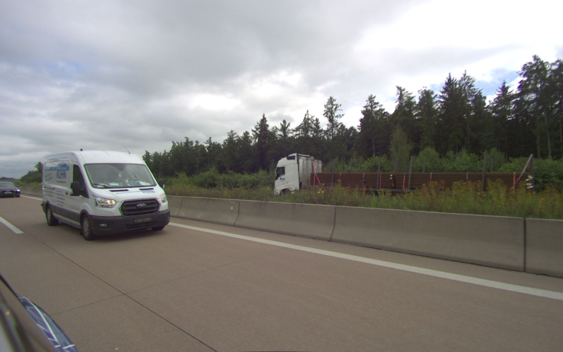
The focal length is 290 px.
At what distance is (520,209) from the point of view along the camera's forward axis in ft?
17.4

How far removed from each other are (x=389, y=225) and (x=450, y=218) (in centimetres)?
115

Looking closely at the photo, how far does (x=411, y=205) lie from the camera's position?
6.98m

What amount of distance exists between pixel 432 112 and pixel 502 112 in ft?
43.0

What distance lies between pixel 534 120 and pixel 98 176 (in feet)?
264

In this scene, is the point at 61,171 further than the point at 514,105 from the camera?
No

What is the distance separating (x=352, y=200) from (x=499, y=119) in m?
71.4

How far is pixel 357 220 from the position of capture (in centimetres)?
665

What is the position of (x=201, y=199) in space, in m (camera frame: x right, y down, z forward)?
(-2.75, 0.87, 10.69)

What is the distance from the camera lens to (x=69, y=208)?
32.1ft

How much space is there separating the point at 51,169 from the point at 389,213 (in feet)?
37.0

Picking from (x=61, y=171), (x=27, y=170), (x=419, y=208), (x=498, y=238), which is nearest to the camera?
(x=498, y=238)

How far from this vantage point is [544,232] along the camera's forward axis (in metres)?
4.56

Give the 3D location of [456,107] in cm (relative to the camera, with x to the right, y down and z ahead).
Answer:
(3992, -1451, 6507)

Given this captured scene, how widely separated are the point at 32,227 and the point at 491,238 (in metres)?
12.6

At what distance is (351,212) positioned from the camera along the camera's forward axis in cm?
678

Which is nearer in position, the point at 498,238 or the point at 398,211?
the point at 498,238

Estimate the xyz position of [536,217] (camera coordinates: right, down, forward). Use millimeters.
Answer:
(4118, 653, 4649)

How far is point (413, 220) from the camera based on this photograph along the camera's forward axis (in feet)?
19.1

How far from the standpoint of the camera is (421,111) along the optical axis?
68.6 m

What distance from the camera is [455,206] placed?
624 cm

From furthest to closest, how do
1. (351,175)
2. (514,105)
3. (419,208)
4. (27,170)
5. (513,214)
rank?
(514,105) > (351,175) > (27,170) > (419,208) > (513,214)

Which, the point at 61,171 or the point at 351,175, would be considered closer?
the point at 61,171
